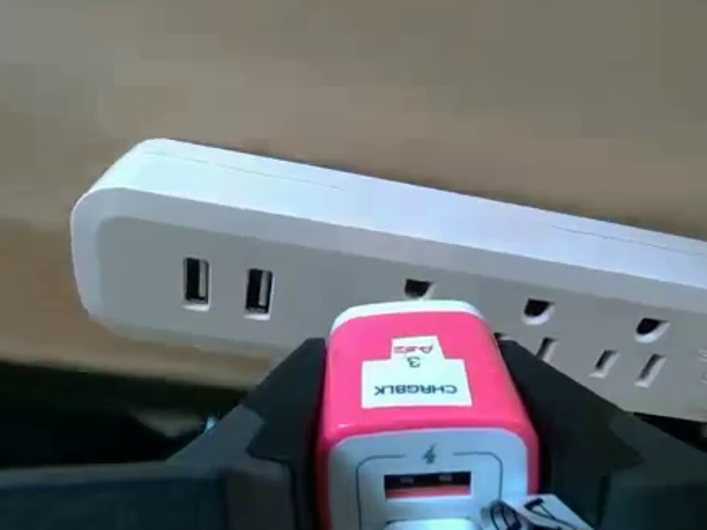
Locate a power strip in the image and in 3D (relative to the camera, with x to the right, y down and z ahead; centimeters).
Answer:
[244,226], at (-2.3, -0.8, 11.3)

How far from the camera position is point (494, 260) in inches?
4.40

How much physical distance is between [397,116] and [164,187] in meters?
0.058

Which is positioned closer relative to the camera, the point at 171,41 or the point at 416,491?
the point at 416,491

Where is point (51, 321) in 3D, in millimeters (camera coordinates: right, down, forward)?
(-97, 18, 173)

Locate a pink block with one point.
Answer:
(407, 395)

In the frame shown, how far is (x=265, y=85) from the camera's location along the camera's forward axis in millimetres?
130

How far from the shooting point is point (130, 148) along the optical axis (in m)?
0.140

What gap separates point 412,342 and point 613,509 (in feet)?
0.120

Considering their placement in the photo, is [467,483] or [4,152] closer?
[467,483]

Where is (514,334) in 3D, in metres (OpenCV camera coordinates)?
(0.037, 0.016, 0.121)

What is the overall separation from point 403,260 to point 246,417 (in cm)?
5.2

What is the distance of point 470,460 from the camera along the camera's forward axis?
0.070 m

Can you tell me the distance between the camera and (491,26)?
12.0cm

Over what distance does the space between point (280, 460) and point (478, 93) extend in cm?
10.0

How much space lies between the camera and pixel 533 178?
13.8 cm

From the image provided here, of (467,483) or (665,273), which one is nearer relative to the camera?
(467,483)

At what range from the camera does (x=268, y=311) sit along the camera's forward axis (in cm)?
12.4

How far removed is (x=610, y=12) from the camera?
11.7cm
